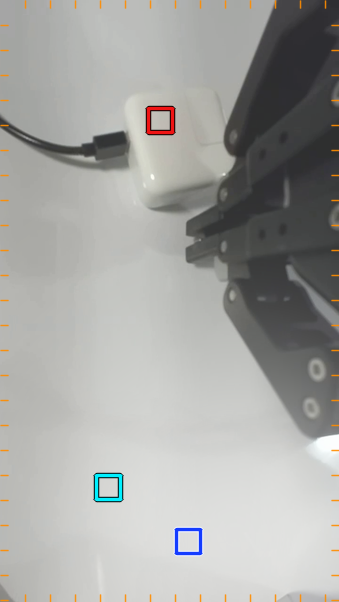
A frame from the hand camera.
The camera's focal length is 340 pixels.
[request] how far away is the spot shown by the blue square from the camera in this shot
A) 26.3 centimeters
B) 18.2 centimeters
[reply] B
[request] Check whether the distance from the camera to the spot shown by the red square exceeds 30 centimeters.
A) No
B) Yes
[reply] A
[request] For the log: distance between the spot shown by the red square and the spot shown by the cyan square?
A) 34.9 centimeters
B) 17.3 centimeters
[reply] B
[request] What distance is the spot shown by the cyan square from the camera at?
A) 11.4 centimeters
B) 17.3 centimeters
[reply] B
